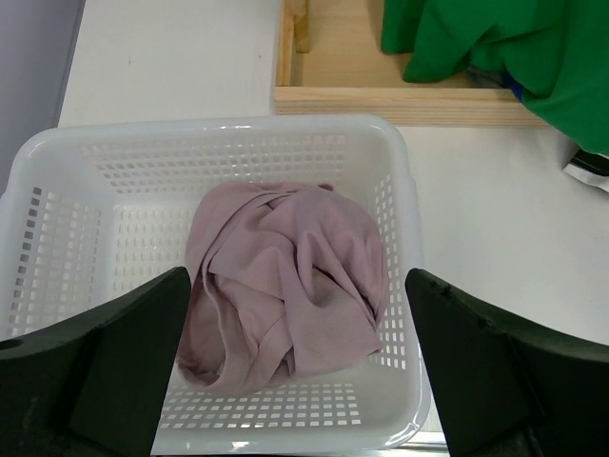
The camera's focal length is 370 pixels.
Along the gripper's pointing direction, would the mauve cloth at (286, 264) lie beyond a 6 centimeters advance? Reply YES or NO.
YES
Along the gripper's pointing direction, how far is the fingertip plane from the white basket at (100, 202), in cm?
approx. 20.0 centimeters
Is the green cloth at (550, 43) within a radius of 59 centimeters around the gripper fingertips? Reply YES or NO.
YES
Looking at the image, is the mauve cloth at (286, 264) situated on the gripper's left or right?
left
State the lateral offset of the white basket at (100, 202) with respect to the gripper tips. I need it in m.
left 0.222 meters
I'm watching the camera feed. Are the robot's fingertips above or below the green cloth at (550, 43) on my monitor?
below
